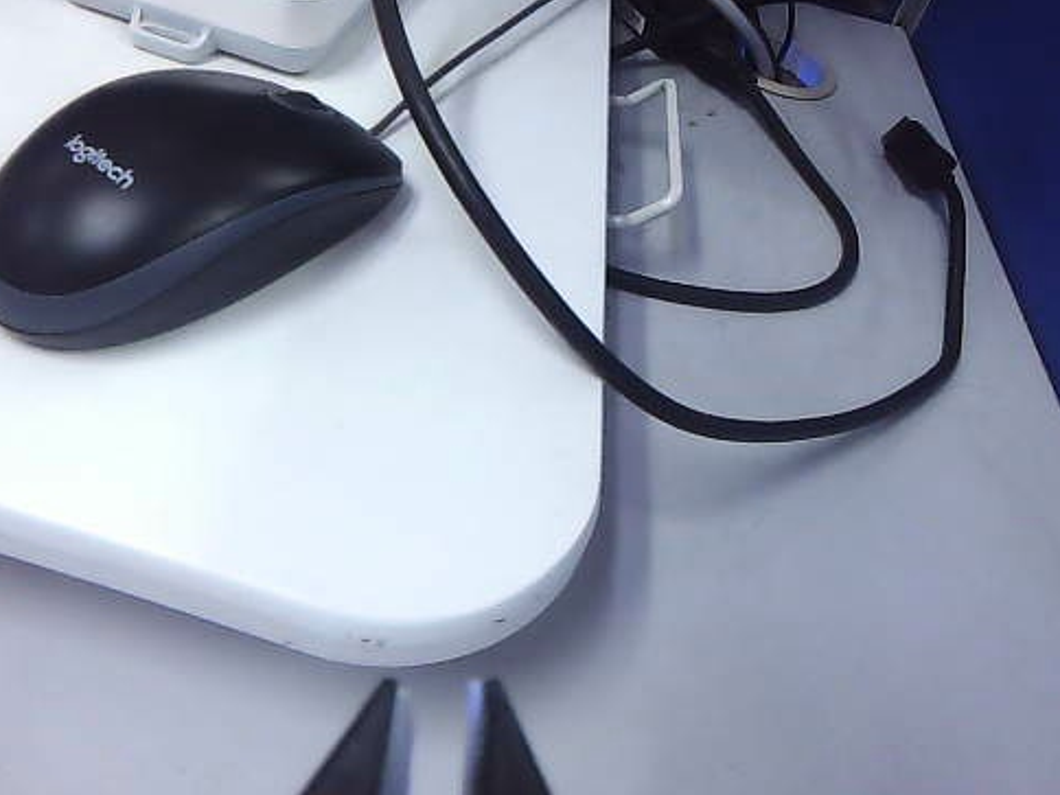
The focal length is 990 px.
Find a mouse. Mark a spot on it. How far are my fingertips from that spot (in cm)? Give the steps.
Where the fingertips would meet: at (438, 691), depth ≈ 9.6 cm
Mouse: at (171, 204), depth ≈ 21.6 cm
Forward = object depth − fingertip depth = 21.6 − 9.6 = 12.0 cm
Right of the fingertips ≈ -6.9 cm
Down from the fingertips ≈ -5.8 cm
Total distance = √(forward² + right² + down²) = √(12.0² + (-6.9)² + (-5.8)²) = 15.0 cm
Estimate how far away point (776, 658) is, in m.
0.269
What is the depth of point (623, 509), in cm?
29.5
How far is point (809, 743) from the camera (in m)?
0.253
